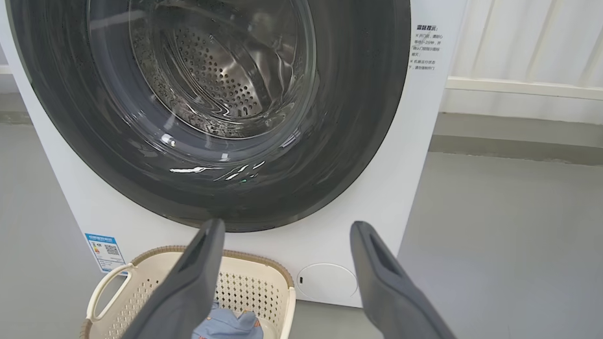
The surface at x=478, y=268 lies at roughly 73 centimeters from the camera.
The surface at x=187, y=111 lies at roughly 48 centimeters from the camera.
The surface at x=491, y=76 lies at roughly 124 centimeters from the camera.
